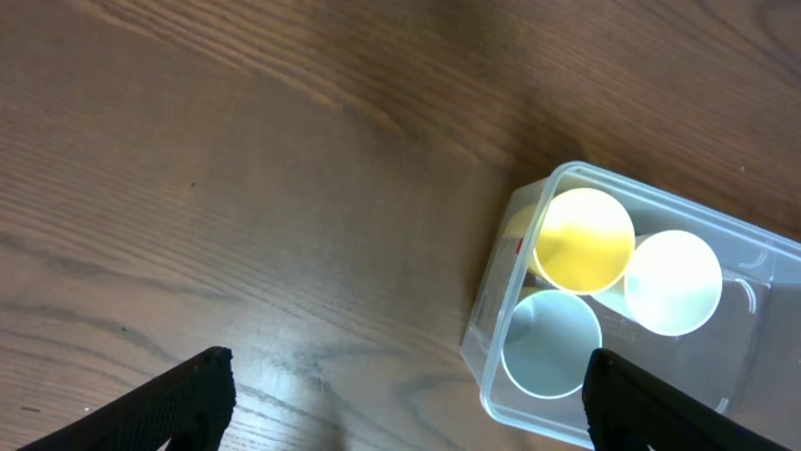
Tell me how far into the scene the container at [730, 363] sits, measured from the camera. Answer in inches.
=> 15.9 inches
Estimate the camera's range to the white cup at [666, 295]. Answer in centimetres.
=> 29.0 centimetres
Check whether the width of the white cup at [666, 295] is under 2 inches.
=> no
